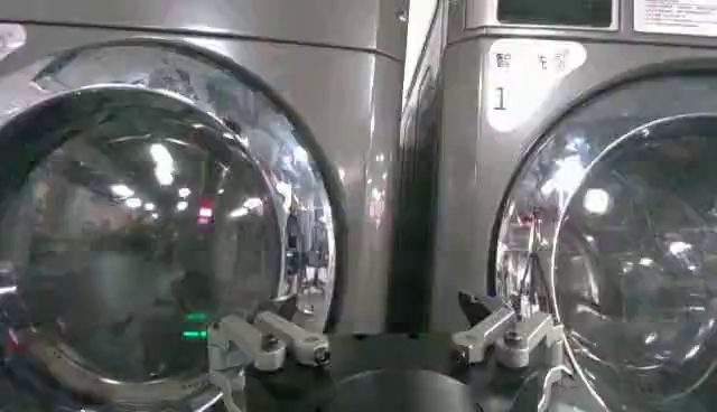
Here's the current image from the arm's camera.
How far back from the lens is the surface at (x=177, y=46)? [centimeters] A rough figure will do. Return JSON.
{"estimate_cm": 52}
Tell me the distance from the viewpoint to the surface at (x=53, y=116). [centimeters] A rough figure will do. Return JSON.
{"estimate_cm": 49}
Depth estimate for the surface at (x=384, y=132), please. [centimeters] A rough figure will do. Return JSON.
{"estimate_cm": 58}
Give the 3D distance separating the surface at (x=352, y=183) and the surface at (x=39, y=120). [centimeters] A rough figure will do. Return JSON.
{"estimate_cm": 44}
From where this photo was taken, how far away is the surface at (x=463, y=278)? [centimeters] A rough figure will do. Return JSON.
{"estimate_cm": 53}
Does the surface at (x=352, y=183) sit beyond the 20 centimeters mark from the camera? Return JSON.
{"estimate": true}
